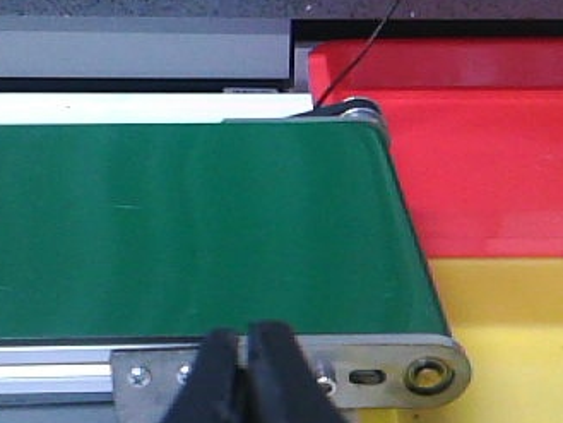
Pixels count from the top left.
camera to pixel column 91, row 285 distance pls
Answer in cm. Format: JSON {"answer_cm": 29.5}
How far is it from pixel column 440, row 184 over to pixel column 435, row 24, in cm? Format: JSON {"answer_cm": 14.6}
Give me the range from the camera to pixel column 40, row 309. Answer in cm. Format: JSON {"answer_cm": 28.4}
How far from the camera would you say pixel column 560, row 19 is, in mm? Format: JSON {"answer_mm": 555}
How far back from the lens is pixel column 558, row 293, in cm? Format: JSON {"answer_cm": 38.0}
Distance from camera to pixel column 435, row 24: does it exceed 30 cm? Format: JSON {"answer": true}
